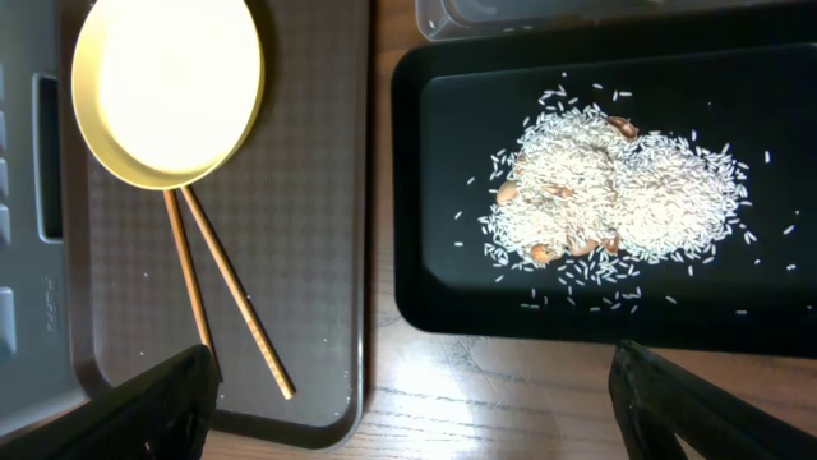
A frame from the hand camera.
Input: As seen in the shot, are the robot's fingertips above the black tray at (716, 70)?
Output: no
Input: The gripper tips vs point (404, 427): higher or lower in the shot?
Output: higher
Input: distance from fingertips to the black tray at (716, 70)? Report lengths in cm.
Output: 28.1
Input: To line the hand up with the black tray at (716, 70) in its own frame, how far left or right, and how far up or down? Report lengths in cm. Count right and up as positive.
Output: (19.1, 5.4)
